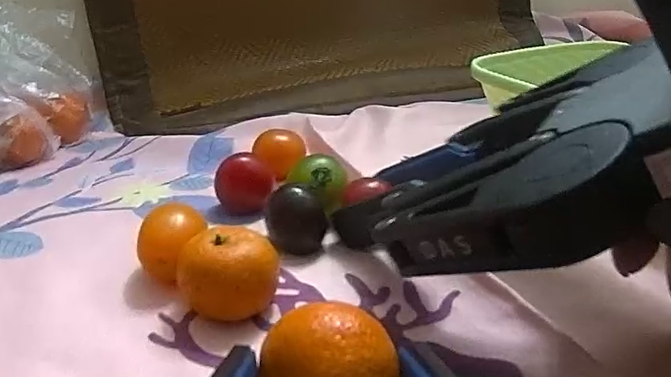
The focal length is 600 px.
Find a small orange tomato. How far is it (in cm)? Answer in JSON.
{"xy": [166, 230], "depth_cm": 22.3}
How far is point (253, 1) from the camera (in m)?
0.44
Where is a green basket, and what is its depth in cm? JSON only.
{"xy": [529, 67], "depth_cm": 36.1}
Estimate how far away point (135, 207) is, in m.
0.30
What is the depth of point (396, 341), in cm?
20.1
